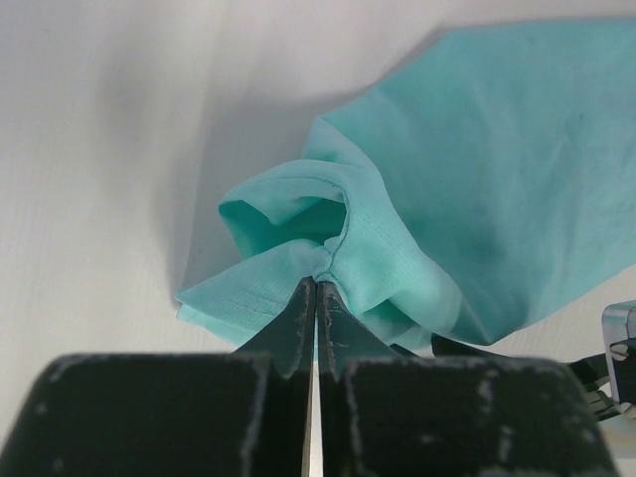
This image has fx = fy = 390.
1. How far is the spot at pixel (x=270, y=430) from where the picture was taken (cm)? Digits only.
4.2
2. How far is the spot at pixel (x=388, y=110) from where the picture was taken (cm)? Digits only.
26.1
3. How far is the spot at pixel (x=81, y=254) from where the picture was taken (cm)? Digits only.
24.6
